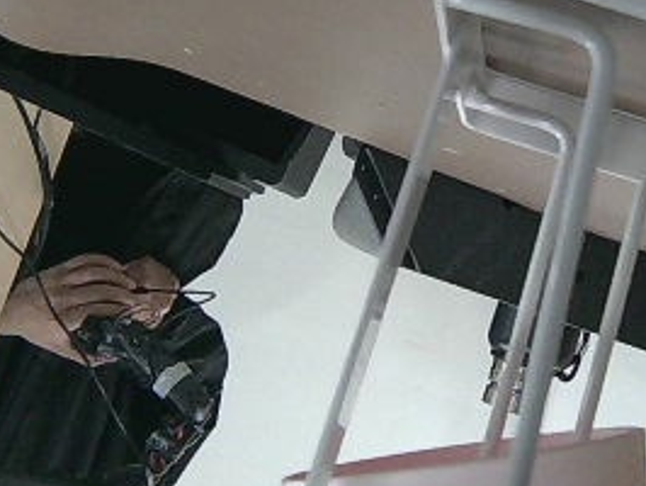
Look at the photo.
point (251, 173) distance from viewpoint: 53 cm.
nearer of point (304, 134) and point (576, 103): Point (576, 103).
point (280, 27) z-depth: 30 cm.
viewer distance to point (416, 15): 23 cm.
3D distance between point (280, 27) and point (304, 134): 23 cm.
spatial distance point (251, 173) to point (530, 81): 30 cm.
